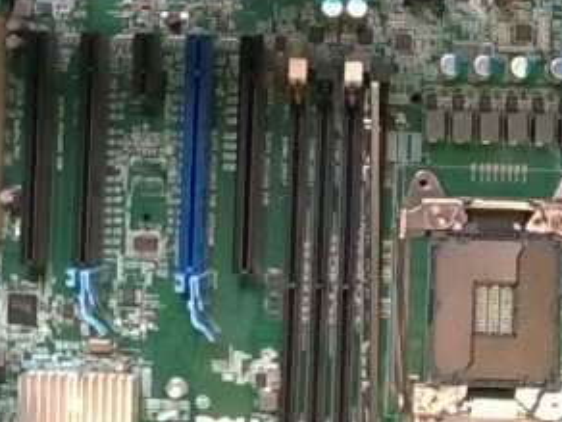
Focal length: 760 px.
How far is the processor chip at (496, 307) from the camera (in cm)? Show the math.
Actual span ≈ 5.7 cm
Edge pixels: (495, 386), (498, 238)
Apparent span = √((498 − 495)² + (386 − 238)²) = 148 px
Depth = focal length × actual span / apparent span = 760 × 5.7 / 148 = 29.3 cm
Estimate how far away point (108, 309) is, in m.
0.295
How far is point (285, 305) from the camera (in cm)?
28.8
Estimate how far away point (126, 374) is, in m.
0.293
